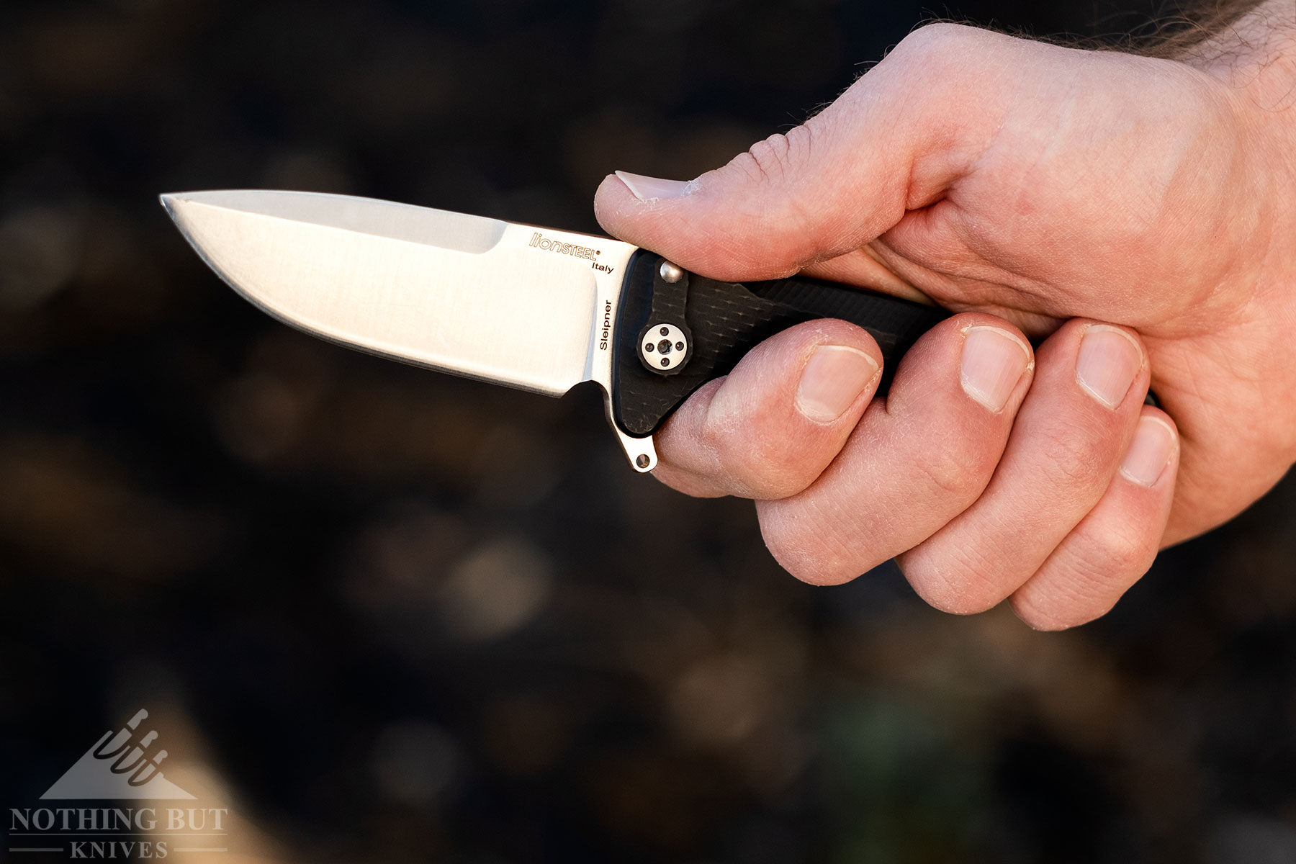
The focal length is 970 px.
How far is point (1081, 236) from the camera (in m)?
0.153
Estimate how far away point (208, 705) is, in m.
0.235
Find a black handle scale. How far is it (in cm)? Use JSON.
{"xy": [739, 330], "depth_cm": 15.8}
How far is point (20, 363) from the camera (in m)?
0.231
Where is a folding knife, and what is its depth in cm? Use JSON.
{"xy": [512, 299], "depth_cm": 15.4}
